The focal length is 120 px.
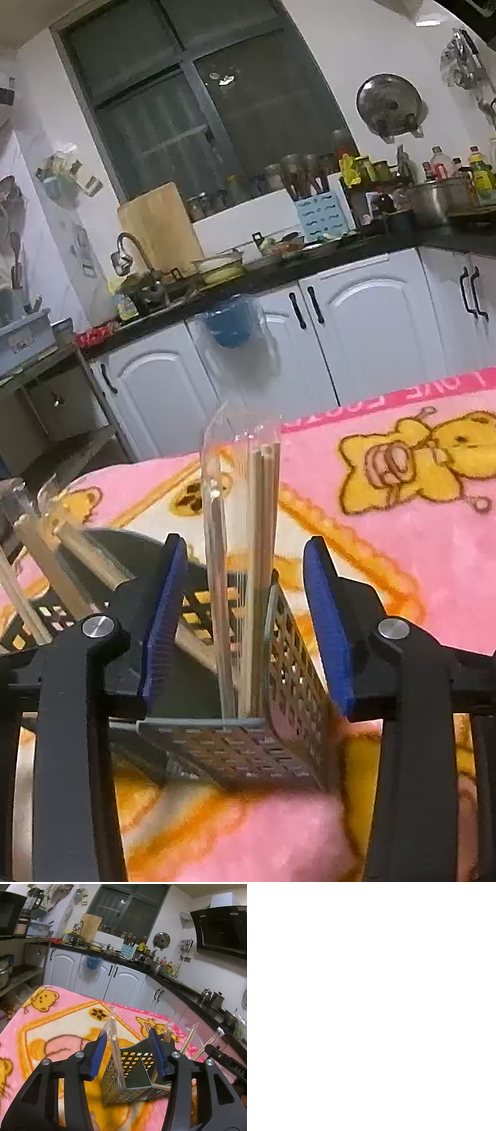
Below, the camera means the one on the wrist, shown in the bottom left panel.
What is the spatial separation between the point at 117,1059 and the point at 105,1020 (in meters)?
0.34

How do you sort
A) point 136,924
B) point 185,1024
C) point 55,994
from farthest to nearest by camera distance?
point 136,924, point 185,1024, point 55,994

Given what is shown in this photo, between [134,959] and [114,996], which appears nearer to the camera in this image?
[114,996]

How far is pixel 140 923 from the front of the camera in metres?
1.60

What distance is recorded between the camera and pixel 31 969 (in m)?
0.94

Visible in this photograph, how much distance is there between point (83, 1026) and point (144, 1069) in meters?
0.26

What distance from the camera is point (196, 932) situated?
106.5 centimetres

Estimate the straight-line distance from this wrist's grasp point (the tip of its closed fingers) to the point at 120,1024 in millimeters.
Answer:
348

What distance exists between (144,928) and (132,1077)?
2.09 metres

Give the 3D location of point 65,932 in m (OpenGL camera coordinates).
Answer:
(-0.885, 1.122, -1.355)

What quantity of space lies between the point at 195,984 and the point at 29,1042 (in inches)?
62.98

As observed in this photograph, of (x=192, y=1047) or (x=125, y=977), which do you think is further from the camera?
(x=125, y=977)

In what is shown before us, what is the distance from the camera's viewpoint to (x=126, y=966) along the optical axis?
4.323 feet

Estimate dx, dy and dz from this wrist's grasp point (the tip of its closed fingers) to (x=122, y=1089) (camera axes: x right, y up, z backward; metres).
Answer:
(-0.005, -0.084, -0.006)

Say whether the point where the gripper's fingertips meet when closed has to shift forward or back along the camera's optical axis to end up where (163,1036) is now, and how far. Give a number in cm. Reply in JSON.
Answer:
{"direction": "forward", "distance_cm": 6.4}

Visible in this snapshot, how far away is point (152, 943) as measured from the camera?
1.71 meters

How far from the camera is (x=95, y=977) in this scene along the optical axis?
1.32 meters

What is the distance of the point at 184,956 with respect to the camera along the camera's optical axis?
4.964ft

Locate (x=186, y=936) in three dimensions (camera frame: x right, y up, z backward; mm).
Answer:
(1069, 1208, -1523)

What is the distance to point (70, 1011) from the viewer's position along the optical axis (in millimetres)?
425

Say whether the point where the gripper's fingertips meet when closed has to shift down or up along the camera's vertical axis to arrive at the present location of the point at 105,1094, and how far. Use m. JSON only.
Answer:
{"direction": "down", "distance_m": 0.140}

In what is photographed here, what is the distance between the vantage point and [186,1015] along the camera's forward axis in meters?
0.70

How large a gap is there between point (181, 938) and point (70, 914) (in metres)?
1.91

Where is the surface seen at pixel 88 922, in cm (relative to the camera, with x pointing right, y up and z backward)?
(-53.9, 127.9, -137.7)

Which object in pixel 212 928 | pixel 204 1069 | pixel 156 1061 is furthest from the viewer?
pixel 212 928

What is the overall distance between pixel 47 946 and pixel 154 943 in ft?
5.29

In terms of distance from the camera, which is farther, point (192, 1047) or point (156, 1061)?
point (192, 1047)
